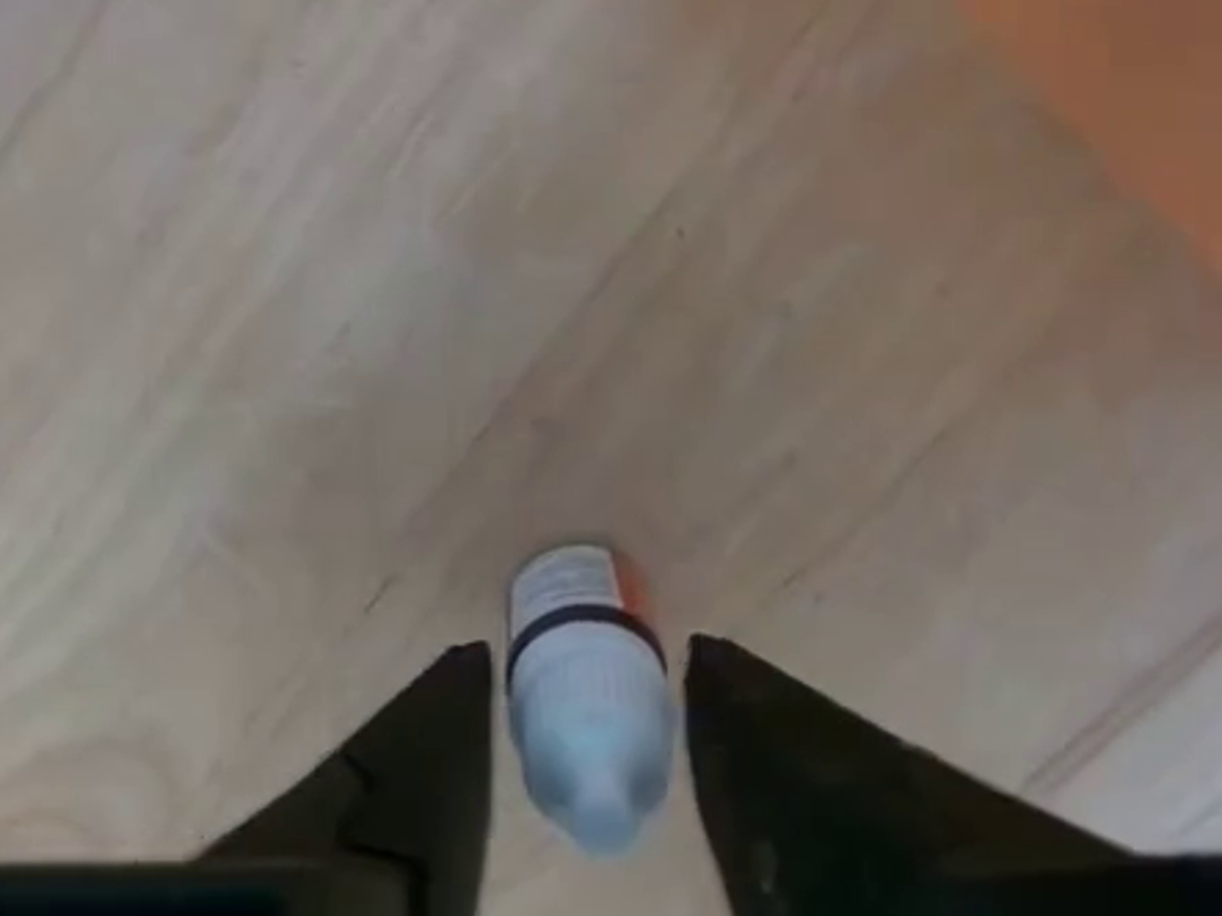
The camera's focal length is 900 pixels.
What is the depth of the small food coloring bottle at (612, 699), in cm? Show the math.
Actual size ~ 1.8 cm
Edges: (508, 699), (671, 699)
Size in pixels = 671 - 508 = 163 px
Distance = focal length * actual size / size in pixels = 900 * 1.8 / 163 = 9.9 cm
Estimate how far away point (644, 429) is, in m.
0.116
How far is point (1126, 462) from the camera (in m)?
0.116
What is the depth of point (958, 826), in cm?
6.1
